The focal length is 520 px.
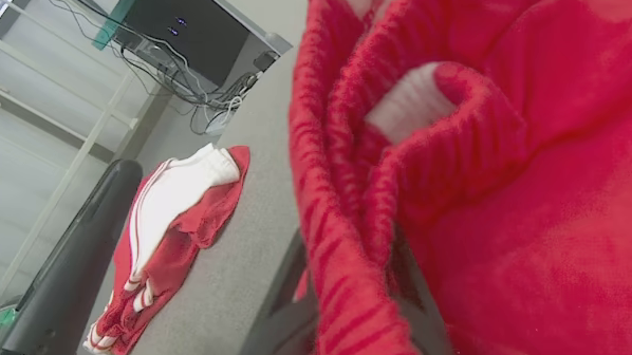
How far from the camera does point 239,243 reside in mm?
385

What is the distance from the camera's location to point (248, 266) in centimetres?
35.4

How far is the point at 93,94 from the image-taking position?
2.56 meters

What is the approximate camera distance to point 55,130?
256.7 centimetres
